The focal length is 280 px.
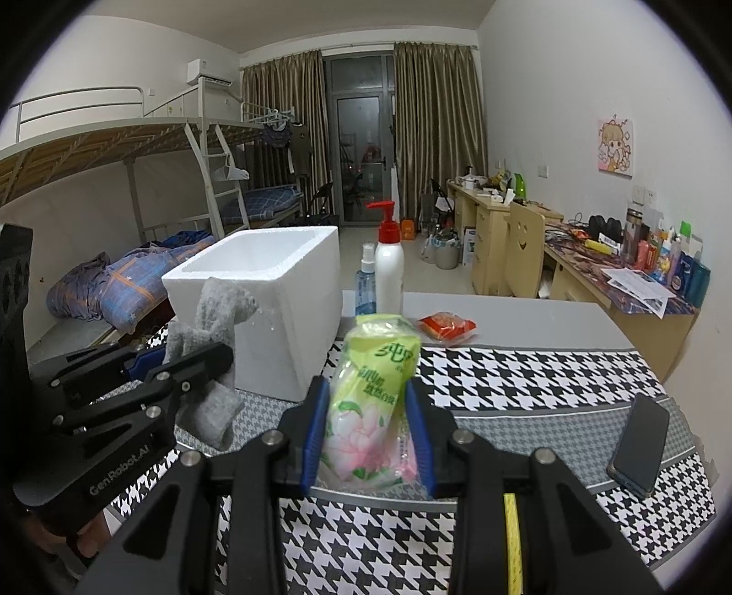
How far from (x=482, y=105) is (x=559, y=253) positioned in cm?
332.9

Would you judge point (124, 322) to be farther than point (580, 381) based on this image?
Yes

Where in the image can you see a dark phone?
[641, 446]

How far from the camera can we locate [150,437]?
0.076 meters

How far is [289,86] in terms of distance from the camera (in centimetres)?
282.4

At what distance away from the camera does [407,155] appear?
3.219 metres

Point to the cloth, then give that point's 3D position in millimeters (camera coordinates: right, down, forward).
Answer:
[215,311], at (-91, 0, 153)

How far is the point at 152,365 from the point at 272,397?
0.691 ft

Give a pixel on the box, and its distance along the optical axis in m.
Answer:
(270,293), 0.238 m

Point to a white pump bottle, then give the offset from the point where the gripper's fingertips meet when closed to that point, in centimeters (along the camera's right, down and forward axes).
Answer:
(389,270), offset (2.8, -8.7, 21.5)

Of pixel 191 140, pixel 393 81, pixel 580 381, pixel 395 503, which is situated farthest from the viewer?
pixel 393 81

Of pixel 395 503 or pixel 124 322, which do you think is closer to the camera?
pixel 395 503

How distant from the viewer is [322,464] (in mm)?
99

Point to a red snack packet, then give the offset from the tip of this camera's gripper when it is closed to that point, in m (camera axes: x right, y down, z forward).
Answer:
(446, 327), offset (0.116, -0.013, 0.269)

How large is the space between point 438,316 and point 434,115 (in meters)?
3.639

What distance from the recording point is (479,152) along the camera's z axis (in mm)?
3010

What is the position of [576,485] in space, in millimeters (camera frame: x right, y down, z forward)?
(57, 47, 48)

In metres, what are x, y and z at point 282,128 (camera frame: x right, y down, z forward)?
(-0.885, -1.928, 2.397)

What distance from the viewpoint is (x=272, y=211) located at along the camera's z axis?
114.15 inches

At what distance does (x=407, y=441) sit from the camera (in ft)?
0.369

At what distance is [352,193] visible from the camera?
3753 mm

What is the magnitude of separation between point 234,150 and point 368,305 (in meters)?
4.006

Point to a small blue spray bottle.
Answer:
(366, 284)
